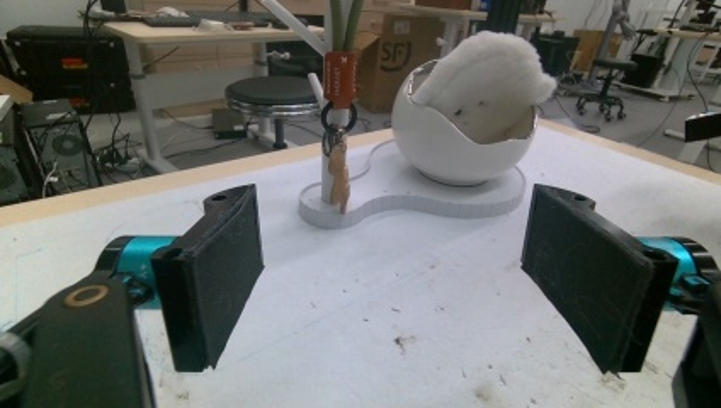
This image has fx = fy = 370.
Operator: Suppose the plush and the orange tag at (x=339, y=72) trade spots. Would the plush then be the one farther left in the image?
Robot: Yes.
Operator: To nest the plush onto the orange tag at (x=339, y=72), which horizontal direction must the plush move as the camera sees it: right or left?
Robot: Left.
